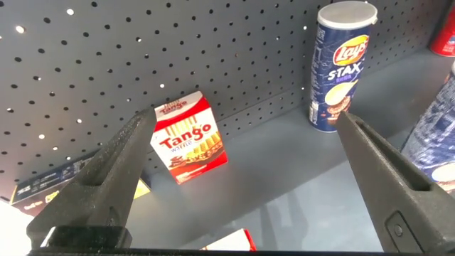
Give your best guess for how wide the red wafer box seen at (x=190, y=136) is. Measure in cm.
10.0
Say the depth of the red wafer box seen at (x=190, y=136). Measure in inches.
14.0
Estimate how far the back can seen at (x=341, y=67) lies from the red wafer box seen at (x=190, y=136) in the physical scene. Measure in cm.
25.0
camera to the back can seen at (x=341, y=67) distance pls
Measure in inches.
13.6
